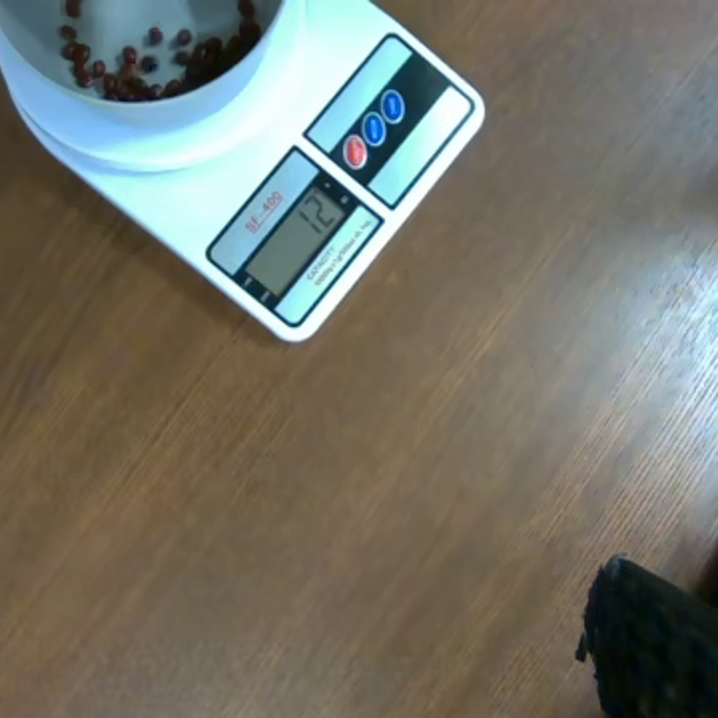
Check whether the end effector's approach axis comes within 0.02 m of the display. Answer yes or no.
Yes
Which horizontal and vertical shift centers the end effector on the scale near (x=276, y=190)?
0.009 m left and 0.010 m up
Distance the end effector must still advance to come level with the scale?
0.235 m
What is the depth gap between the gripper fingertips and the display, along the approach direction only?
0.231 m
